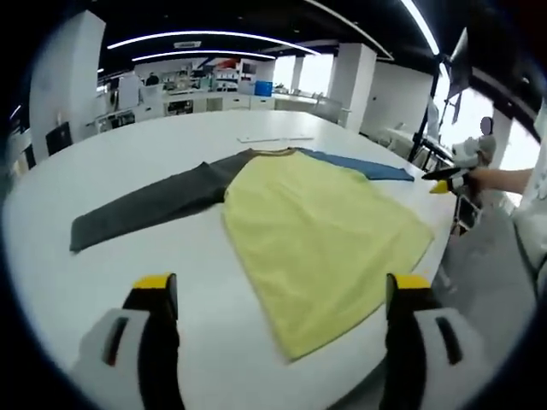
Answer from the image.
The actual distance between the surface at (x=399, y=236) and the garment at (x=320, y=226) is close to fifteen centimetres.
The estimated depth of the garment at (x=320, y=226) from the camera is twenty-seven centimetres.
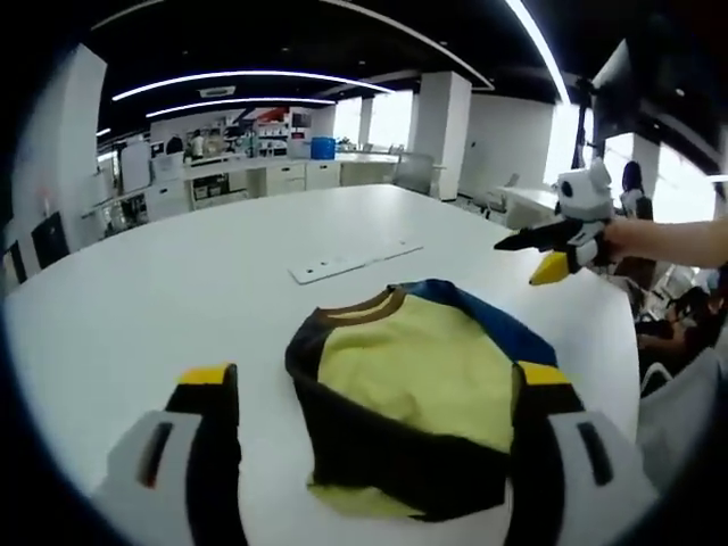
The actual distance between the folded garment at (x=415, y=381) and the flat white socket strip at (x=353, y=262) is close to twenty-seven centimetres.
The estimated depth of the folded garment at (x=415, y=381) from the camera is twenty-three centimetres.
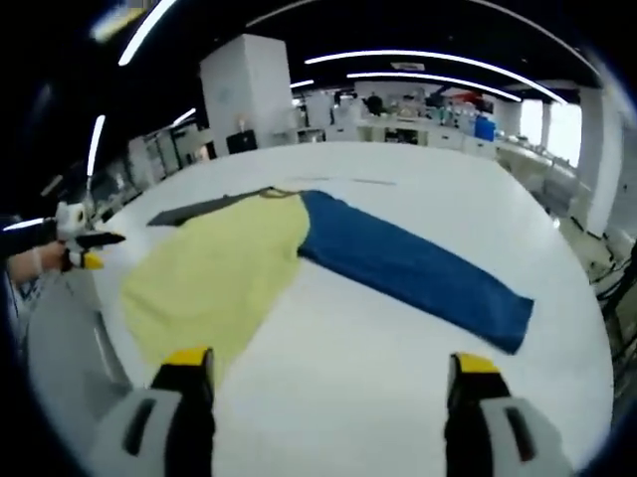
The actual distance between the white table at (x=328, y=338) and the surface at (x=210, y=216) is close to forty centimetres.
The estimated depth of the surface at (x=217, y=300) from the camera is twenty-three centimetres.
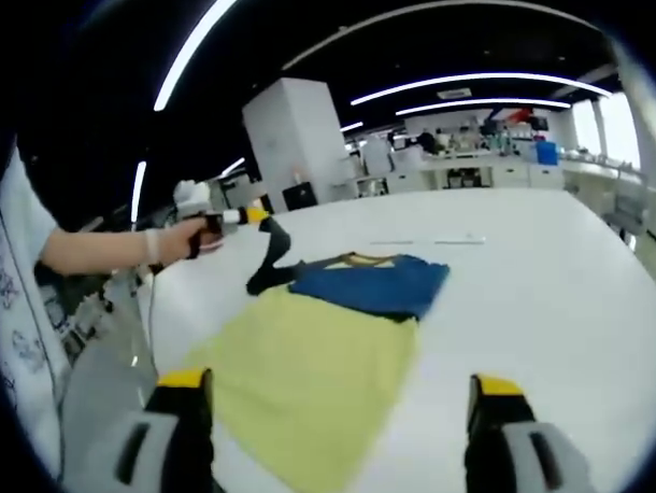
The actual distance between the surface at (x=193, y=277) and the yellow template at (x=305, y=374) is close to eighty-five centimetres.
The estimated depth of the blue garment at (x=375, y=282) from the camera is thirty-nine centimetres.
